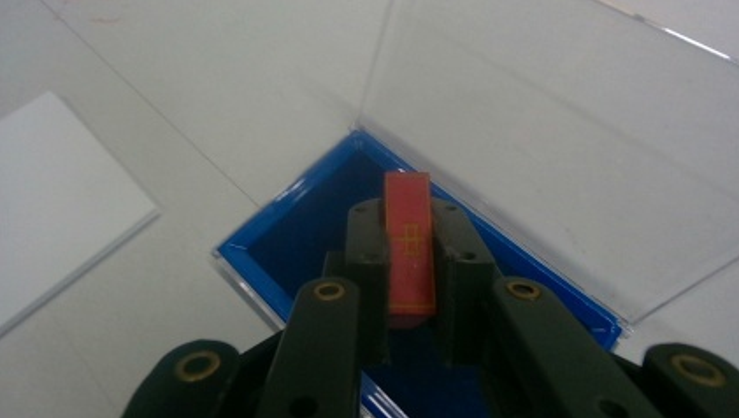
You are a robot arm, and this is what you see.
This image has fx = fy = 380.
Is the red block at column 409, row 253 nearer the camera than point column 699, row 237, or is it the reverse?
red block at column 409, row 253
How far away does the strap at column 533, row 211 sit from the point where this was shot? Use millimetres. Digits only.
No strap in this image.
